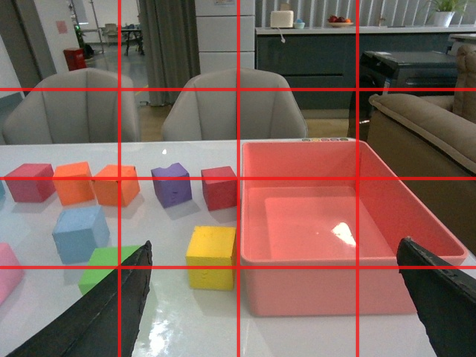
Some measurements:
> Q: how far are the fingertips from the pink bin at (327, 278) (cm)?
25.8
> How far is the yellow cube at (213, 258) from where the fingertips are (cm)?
28.7
